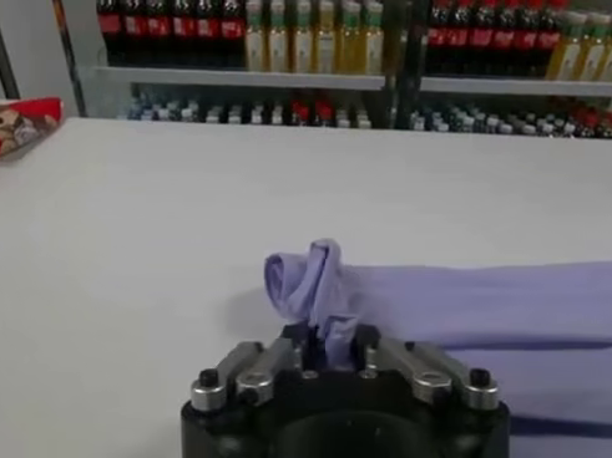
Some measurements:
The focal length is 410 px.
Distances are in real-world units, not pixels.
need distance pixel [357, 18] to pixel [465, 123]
47.5cm

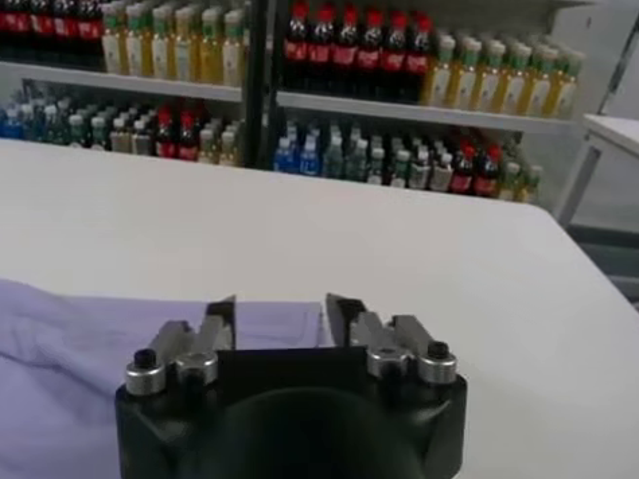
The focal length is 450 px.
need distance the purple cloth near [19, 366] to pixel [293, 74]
119.9cm

